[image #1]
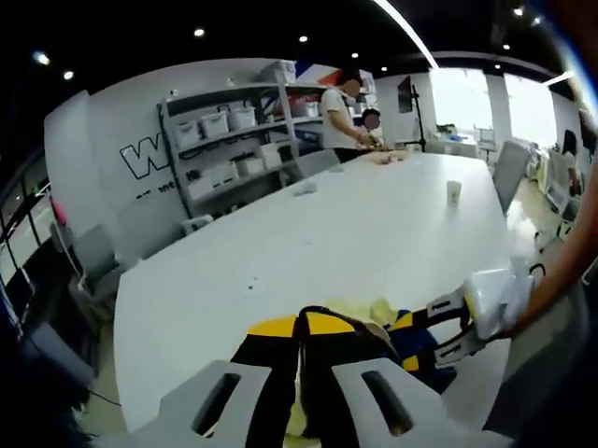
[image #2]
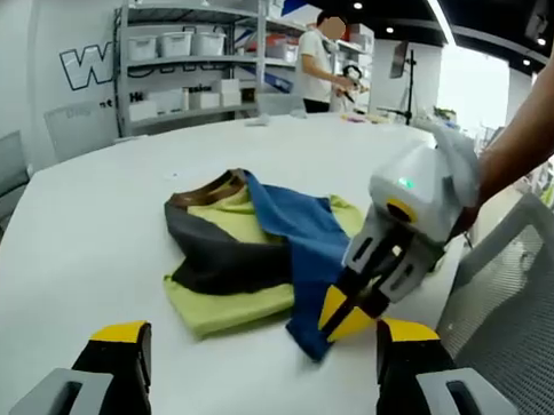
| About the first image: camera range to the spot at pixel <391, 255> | 48.2cm |
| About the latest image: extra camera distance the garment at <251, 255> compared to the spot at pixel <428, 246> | 8.7cm |
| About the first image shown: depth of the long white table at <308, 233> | 67.4cm |
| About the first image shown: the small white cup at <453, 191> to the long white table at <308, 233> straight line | 61.3cm |
